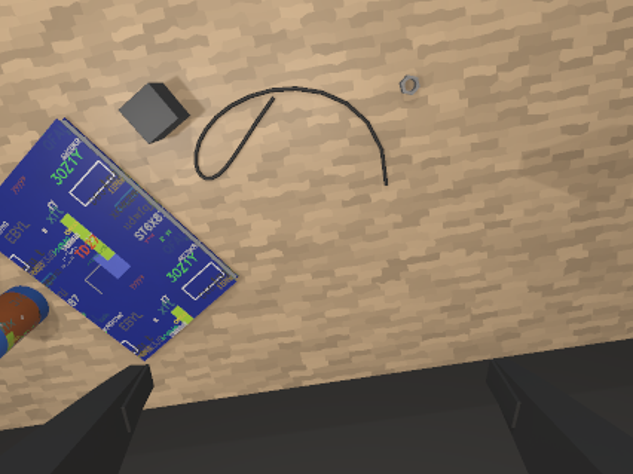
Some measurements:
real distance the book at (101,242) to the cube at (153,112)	15.9 centimeters
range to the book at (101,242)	39.7 centimeters
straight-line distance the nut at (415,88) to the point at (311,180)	13.2 centimeters
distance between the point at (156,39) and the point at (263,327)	32.2 centimeters
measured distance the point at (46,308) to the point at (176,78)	30.5 centimeters
